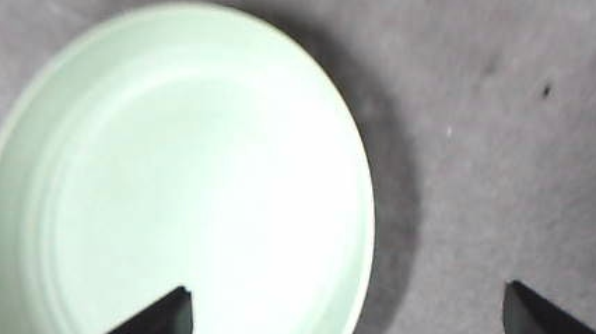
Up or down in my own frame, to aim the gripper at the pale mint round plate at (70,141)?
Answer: down
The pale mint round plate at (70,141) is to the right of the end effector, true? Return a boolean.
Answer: false
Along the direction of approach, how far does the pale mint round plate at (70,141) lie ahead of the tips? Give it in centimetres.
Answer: 18.6 cm
